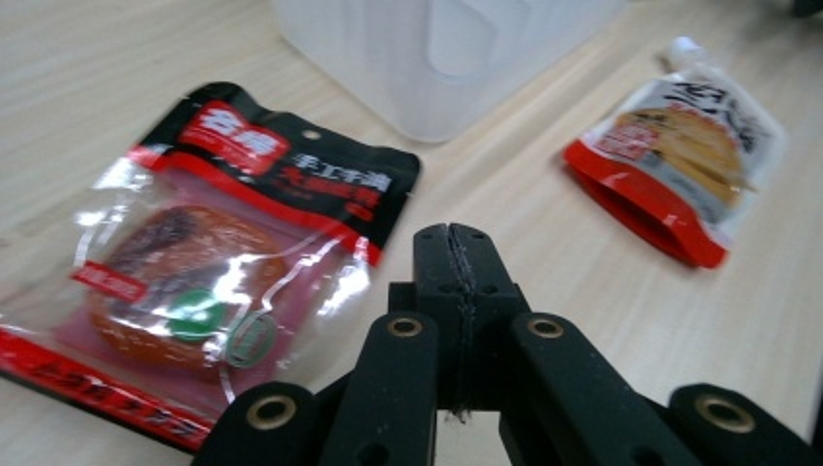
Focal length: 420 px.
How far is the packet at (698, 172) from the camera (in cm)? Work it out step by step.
True size ~ 8.9 cm
Opposite edges: (625, 102), (744, 216)
Size in the image = sqrt((744 - 625)**2 + (216 - 102)**2) = 165 px
Depth = focal length * true size / size in the image = 420 * 8.9 / 165 = 22.7 cm
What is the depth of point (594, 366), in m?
0.062
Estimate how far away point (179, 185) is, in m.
0.175
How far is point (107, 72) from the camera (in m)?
0.211
